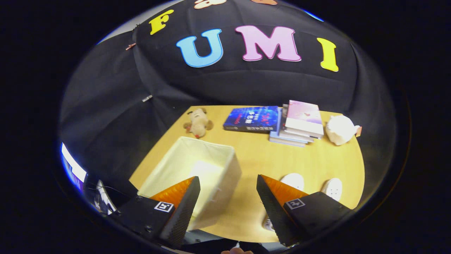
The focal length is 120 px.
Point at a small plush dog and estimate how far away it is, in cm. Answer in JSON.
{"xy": [198, 122], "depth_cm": 60.4}
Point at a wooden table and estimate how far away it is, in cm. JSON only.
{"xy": [310, 162], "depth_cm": 34.1}
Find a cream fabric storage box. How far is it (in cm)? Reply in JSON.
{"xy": [197, 169], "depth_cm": 41.4}
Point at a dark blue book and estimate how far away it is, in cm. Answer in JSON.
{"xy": [252, 119], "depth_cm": 52.3}
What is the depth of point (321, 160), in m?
0.330
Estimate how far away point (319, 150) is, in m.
0.366
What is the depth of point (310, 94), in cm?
59.4
